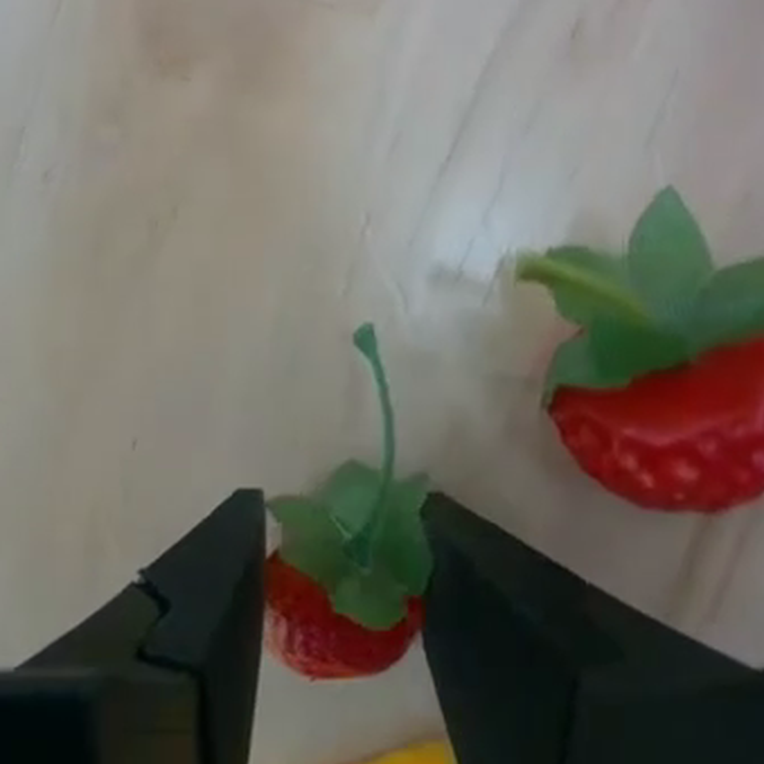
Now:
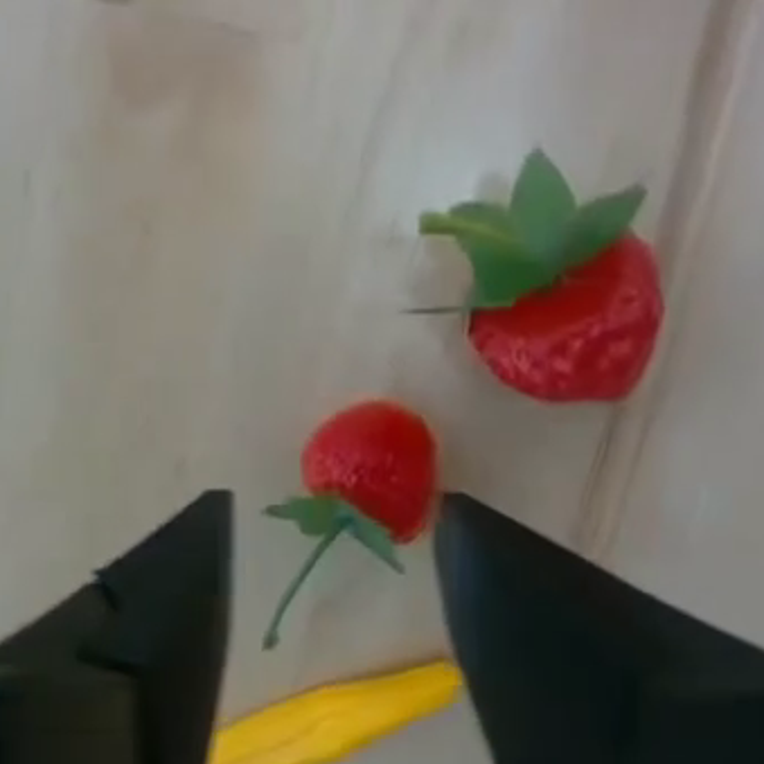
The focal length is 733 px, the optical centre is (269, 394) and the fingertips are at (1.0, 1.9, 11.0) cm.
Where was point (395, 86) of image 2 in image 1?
[485, 87]
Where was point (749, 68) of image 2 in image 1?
out of view
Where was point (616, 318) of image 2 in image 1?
out of view
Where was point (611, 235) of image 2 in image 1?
[763, 313]
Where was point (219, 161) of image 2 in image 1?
[252, 152]
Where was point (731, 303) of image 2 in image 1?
out of view
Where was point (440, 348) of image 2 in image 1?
[502, 421]
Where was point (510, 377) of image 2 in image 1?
[603, 473]
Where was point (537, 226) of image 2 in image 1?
[661, 287]
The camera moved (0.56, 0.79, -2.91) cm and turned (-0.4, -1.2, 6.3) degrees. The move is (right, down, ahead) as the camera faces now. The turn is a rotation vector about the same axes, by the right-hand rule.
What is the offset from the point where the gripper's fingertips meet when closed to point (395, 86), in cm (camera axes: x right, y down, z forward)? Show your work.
In image 1: (485, 87)
Lens distortion: small
With the camera's turn undone = (485, 87) rotated by (0.4, 1.2, -6.3) degrees = (467, 56)
Parallax in x = 467 − 395 = 72 px
Pixels from centre = 467 − 269 = 198 px
Depth = (focal length × move right − pixels from centre × move ahead) / parallax = (733 × 0.56 − 198 × (-2.91)) / 72 = (410.48 − (-576.18)) / 72 = 986.66 / 72 = 13.7 cm
Right of the camera = (x − centre x) × depth / focal length = (395 − 269) × 13.7 / 733 = 2.4 cm
Down from the camera = (y − centre y) × depth / focal length = (86 − 394) × 13.7 / 733 = -5.8 cm
Offset = (right, down, depth) − fingertips = (2.4, -5.8, 13.7) − (1.0, 1.9, 11.0) = (1.4, -7.7, 2.7) cm
Would the fingertips close on that exact spot? no
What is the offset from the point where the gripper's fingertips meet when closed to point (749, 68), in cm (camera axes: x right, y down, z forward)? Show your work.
In image 1: out of view, so can't triangulate
Depth ≈ 13.3 cm
Right of the camera = (x − centre x) × depth / focal length = (749 − 269) × 13.3 / 733 = 8.7 cm
Down from the camera = (y − centre y) × depth / focal length = (68 − 394) × 13.3 / 733 = -5.9 cm
Offset = (right, down, depth) − fingertips = (8.7, -5.9, 13.3) − (1.0, 1.9, 11.0) = (7.7, -7.8, 2.3) cm
Would the fingertips close on that exact spot? no
